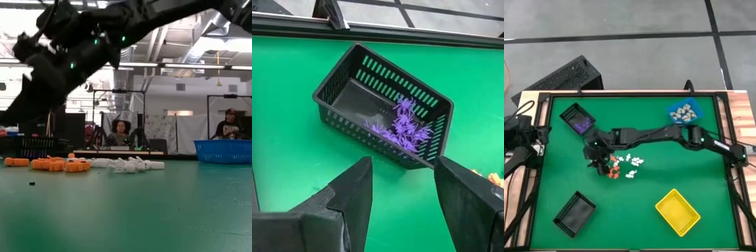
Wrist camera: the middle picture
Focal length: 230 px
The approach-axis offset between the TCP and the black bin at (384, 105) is 217 mm.
